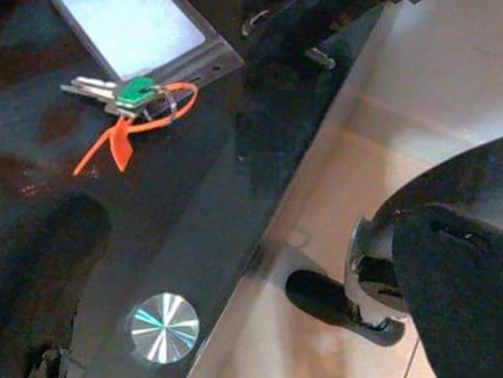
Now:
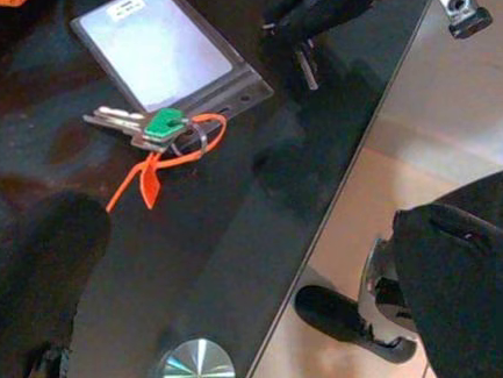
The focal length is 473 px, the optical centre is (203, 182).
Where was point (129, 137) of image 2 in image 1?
[103, 105]
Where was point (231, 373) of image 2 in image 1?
[195, 323]
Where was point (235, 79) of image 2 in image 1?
[207, 50]
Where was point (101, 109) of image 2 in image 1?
[78, 79]
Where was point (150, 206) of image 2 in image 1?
[122, 169]
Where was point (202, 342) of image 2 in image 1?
[168, 295]
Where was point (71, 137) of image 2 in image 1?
[49, 106]
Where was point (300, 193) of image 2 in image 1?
[267, 158]
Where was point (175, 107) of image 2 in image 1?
[149, 76]
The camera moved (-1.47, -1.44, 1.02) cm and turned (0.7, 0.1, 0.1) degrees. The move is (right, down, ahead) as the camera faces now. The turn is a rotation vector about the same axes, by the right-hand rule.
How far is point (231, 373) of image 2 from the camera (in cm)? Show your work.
Match in image 1: (195, 323)
Lens distortion: small
Without the rotation = (195, 323) rotated by (-0.7, -0.1, -0.1) degrees = (194, 329)
Disparity in y = 329 - 373 = -44 px
Pixels from centre = 329 - 182 = 147 px
Depth = (focal length * move down - pixels from centre * move ahead) / disparity = (473 * (-1.44) - 147 * 1.02) / (-44) = (-681.12 - 149.94) / (-44) = -831.06 / (-44) = 18.9 cm
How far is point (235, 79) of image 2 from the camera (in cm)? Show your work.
Match in image 1: (207, 50)
Lens distortion: small
Without the rotation = (207, 50) rotated by (-0.7, -0.1, -0.1) degrees = (206, 56)
Disparity in x = 206 - 235 = -29 px
Pixels from centre = 206 - 203 = 3 px
Depth = (focal length * move right - pixels from centre * move ahead) / disparity = (473 * (-1.47) - 3 * 1.02) / (-29) = (-695.31 - 3.06) / (-29) = -698.37 / (-29) = 24.1 cm
